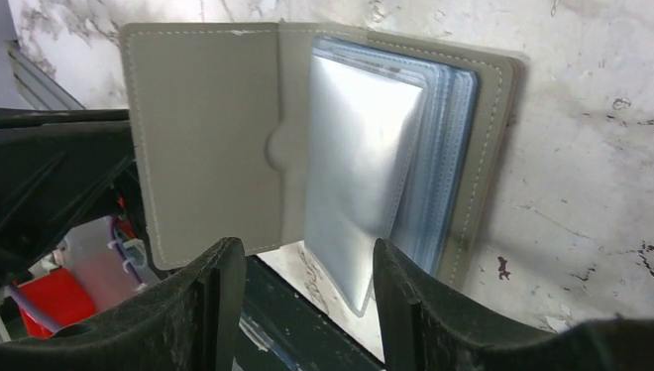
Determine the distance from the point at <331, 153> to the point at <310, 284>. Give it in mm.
98 millimetres

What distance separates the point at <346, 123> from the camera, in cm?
16.9 centimetres

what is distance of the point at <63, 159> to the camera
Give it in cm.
19.0 centimetres

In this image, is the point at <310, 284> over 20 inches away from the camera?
no

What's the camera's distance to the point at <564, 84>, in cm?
12.4 centimetres

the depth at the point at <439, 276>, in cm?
17.0 centimetres

